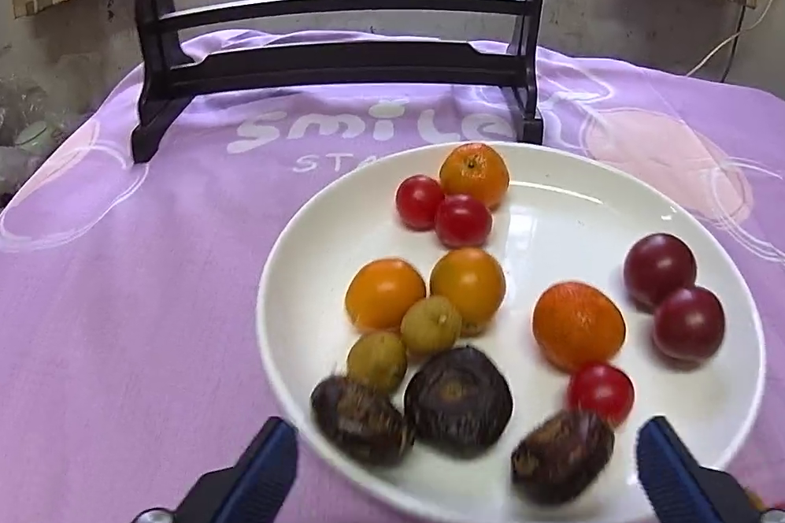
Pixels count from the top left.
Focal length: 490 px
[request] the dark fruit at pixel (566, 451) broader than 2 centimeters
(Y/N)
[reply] Y
